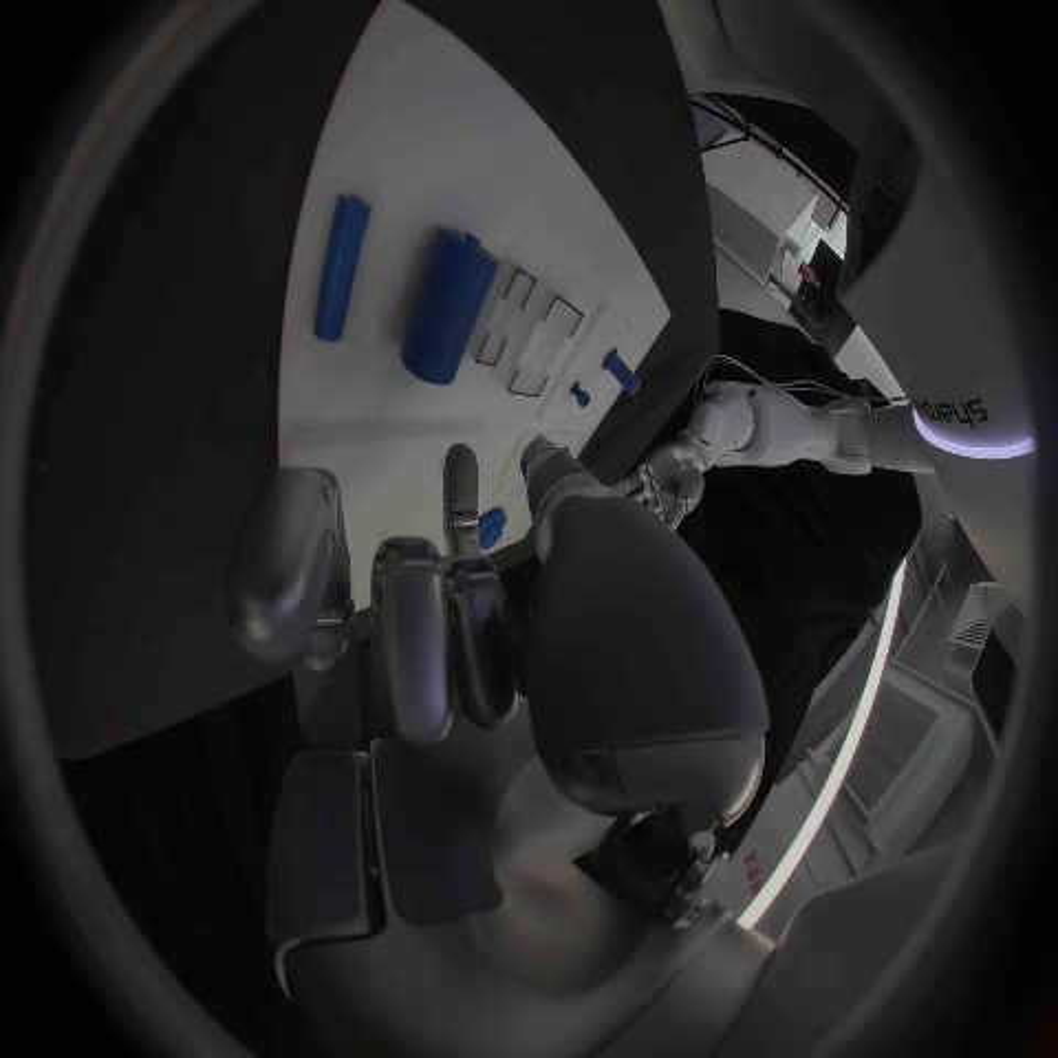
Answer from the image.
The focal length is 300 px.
Q: What distance is the blue cylinder located at 457,281 from the camera at? Round it.
A: The camera is 12 centimetres from the blue cylinder located at 457,281.
Q: Give the true size of the blue cylinder located at 457,281 along its longest axis. Round it.
A: Roughly 6 centimetres at its longest.
